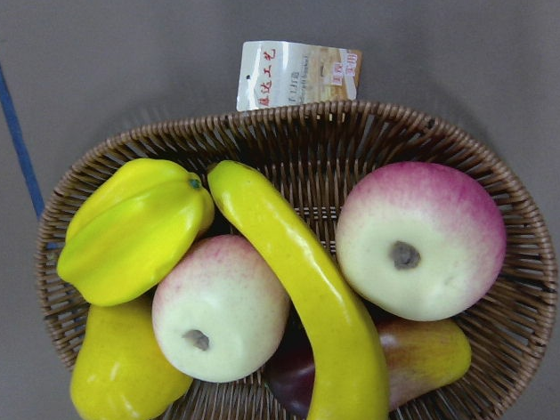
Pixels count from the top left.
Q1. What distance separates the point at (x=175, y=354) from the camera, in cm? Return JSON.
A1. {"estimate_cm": 22.3}

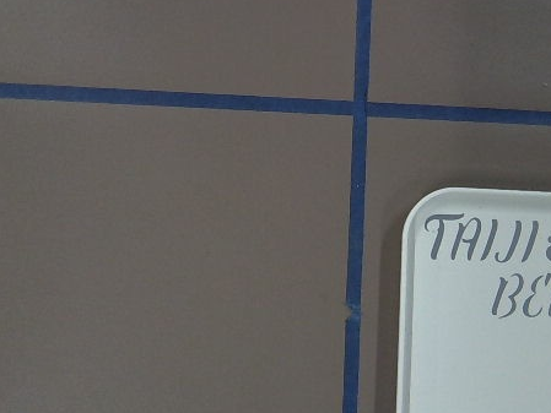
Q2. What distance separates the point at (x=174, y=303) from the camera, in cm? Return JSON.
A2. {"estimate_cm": 37.4}

